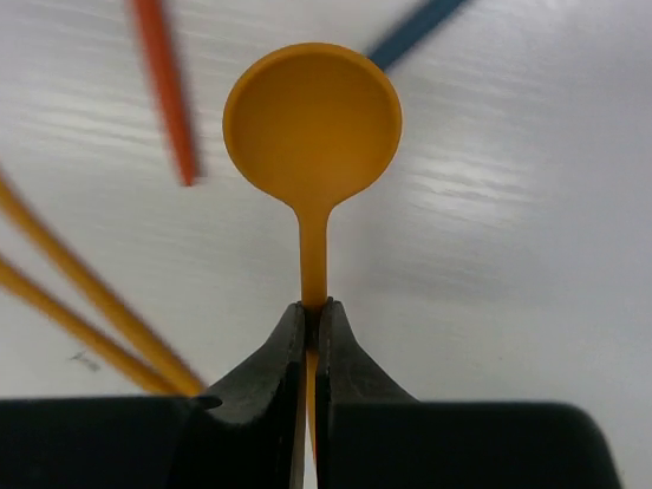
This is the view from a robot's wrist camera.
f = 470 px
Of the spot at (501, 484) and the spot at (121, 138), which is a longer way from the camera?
spot at (121, 138)
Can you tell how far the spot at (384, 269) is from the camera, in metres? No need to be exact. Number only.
0.18
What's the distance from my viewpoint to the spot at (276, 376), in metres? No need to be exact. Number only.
0.09
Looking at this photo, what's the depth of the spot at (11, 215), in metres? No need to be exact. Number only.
0.17
